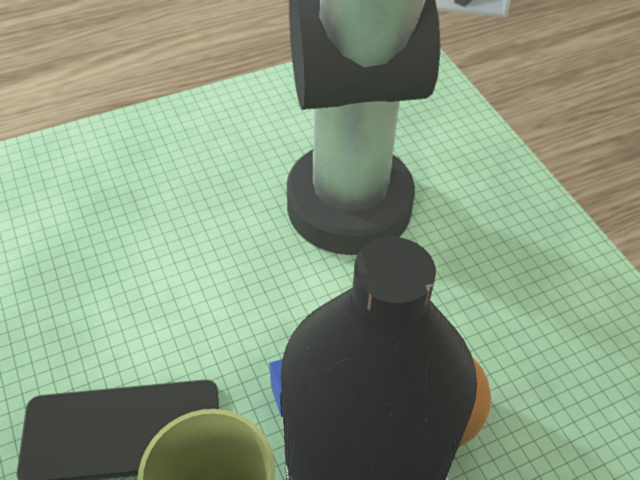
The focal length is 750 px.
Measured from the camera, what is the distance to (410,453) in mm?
306

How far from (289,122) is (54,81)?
1357 mm

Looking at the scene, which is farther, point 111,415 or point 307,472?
point 111,415

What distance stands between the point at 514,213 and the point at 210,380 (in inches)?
12.73

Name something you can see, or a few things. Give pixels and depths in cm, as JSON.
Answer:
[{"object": "phone", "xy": [103, 428], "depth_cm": 55.4}]

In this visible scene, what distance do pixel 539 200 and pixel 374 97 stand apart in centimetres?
24.7

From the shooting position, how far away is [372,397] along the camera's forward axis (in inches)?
11.59

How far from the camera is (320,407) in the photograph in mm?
308

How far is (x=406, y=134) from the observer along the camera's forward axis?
76.7 cm

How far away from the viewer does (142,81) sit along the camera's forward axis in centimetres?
193.4

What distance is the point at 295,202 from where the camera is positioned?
661 millimetres

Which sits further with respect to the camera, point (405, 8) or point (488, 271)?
point (488, 271)

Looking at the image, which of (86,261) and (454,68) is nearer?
(86,261)

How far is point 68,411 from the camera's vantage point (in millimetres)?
562

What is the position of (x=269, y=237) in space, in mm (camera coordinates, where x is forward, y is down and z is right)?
(680, -2, -46)

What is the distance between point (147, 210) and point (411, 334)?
1.518 ft

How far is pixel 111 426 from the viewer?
0.555 meters

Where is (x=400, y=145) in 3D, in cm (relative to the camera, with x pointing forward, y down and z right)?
(75.6, -9.6, 8.2)
